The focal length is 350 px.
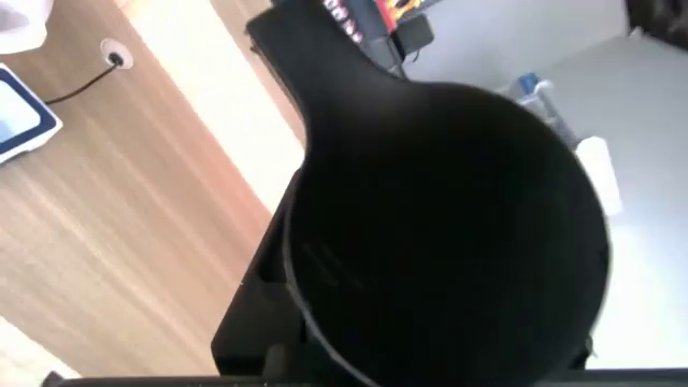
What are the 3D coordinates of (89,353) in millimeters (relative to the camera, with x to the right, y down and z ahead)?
(-335, 212, 456)

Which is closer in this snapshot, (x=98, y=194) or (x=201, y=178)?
(x=98, y=194)

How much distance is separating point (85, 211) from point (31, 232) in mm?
70

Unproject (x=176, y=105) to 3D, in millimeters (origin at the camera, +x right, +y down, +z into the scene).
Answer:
(-345, -179, 719)

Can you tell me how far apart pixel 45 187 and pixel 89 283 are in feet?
0.473

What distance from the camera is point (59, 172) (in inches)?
19.46

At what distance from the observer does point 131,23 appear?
66.6 cm

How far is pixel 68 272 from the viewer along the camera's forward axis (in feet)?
1.527

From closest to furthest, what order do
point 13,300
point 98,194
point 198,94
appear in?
point 13,300 → point 98,194 → point 198,94

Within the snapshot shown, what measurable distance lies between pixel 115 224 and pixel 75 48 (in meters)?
0.297

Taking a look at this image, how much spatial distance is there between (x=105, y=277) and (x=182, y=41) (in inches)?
17.40

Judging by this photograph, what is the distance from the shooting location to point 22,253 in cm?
43.1

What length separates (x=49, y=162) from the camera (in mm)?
488

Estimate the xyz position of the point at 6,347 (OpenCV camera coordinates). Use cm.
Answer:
(-38.6, 17.8, 39.8)

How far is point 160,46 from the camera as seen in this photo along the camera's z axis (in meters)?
0.674

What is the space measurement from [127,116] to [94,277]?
11.16 inches

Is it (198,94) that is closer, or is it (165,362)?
(165,362)

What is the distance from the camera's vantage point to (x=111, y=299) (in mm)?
499

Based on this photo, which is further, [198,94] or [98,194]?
[198,94]

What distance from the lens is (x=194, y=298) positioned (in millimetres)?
617

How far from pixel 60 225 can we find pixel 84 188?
0.211ft

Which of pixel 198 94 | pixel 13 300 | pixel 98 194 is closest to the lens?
pixel 13 300

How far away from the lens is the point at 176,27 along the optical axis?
0.649 metres
